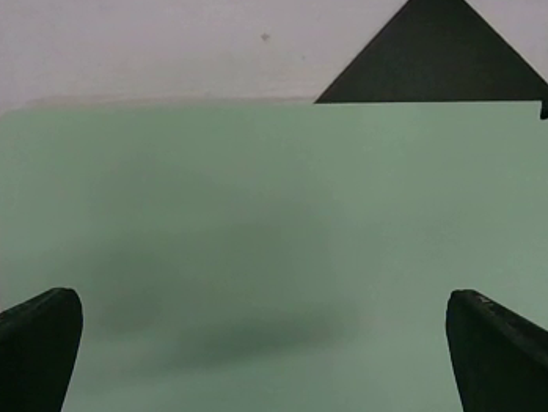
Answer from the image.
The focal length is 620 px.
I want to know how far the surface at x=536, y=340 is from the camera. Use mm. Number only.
105
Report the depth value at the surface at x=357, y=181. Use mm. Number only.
228
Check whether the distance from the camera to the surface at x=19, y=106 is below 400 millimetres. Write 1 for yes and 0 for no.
1
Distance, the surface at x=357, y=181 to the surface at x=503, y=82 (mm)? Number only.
76
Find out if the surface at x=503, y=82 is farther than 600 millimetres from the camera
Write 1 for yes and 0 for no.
0
